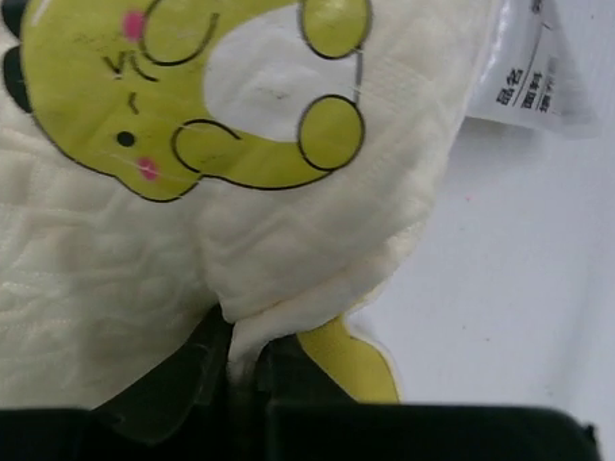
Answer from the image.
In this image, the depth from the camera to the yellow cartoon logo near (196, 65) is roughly 4 inches.
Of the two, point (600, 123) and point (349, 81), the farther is point (600, 123).
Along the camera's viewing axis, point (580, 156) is 8 inches out.
